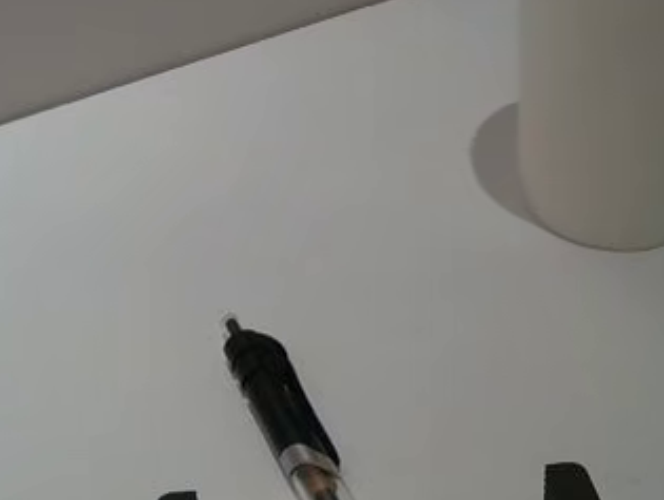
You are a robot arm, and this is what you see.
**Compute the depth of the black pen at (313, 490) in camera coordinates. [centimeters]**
Depth: 21 centimeters.

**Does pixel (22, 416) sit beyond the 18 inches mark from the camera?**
no

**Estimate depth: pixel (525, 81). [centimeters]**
That's 26 centimeters.

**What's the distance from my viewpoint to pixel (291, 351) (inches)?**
10 inches, roughly.

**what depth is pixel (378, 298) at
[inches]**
10 inches or so.

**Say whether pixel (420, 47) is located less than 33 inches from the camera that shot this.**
yes

